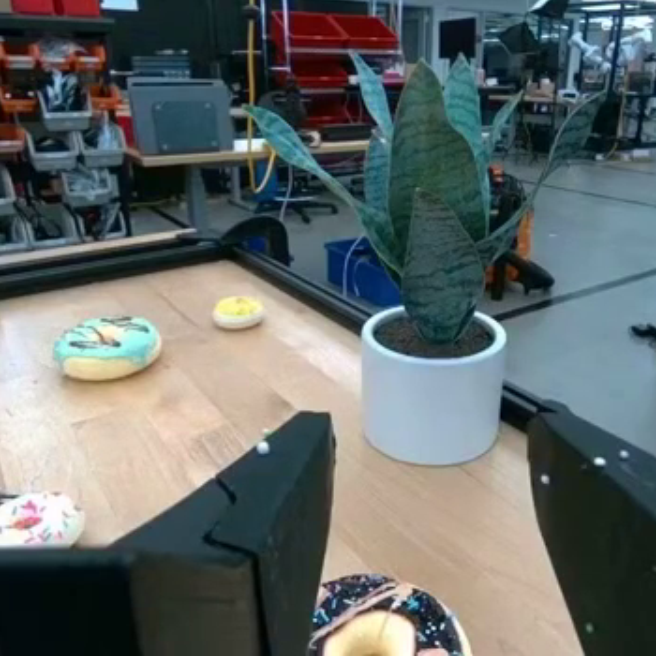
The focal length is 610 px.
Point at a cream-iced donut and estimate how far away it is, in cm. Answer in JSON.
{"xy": [38, 521], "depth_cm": 30.1}
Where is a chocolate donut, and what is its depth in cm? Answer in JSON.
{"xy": [379, 617], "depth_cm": 24.3}
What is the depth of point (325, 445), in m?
0.09
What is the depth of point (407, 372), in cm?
36.3
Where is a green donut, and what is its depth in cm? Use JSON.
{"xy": [109, 347], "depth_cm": 48.2}
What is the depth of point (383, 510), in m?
0.35
